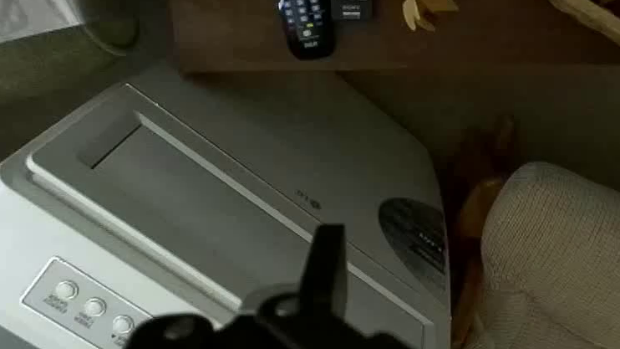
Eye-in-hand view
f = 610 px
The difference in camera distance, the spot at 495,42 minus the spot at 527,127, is -66.2 cm.
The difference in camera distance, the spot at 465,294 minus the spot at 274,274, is 31.4 cm.
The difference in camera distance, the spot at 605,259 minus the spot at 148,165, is 27.0 cm.
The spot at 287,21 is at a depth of 66.6 cm.
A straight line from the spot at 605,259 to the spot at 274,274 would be 54.4 cm long.
